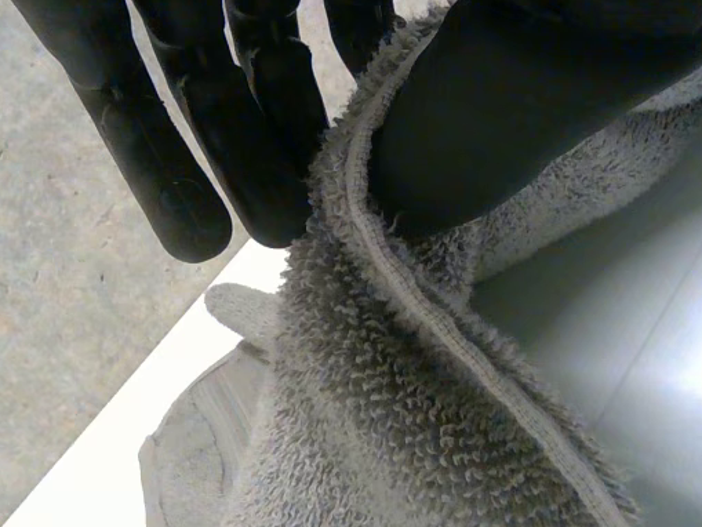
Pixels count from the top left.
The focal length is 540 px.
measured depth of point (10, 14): 54 centimetres
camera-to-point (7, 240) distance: 56 centimetres
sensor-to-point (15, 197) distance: 56 centimetres
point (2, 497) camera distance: 58 centimetres
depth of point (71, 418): 60 centimetres
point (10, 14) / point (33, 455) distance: 47 centimetres
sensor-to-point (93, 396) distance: 61 centimetres
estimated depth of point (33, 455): 59 centimetres
